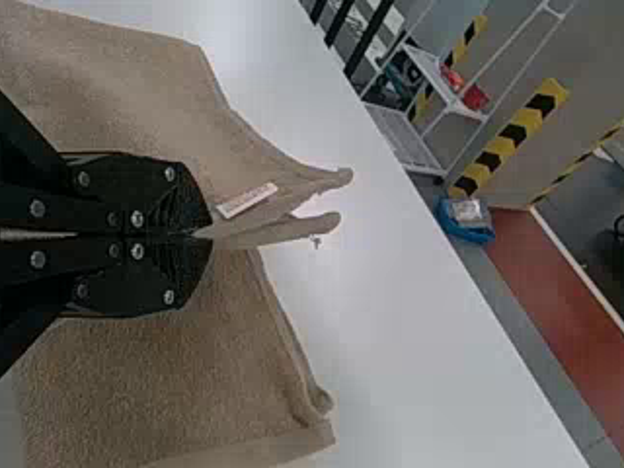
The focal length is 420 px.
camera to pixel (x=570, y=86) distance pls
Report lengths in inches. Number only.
75.7
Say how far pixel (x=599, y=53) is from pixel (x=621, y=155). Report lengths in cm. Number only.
450.7
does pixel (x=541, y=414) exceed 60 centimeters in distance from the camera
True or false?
false
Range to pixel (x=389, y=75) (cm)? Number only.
285.6
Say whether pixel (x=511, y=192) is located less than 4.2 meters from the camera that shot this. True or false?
true
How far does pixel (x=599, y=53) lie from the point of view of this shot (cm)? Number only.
181.0
